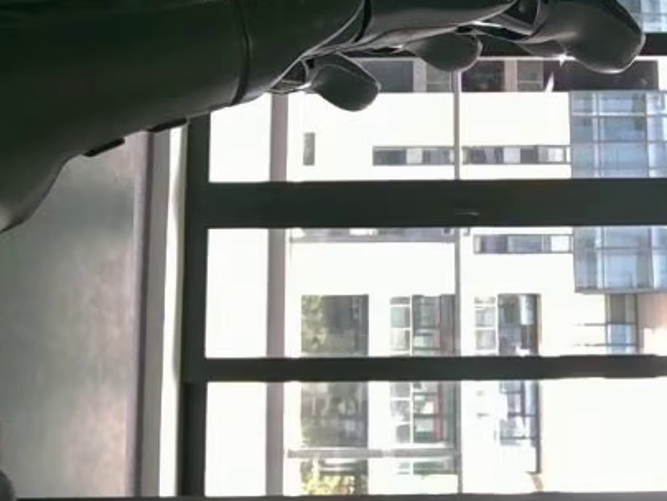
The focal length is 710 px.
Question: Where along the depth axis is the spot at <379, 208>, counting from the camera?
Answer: 205 centimeters

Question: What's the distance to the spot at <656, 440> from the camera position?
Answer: 183 centimeters

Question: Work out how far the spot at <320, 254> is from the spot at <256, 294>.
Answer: 22 centimeters

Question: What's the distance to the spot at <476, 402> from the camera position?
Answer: 195 centimeters

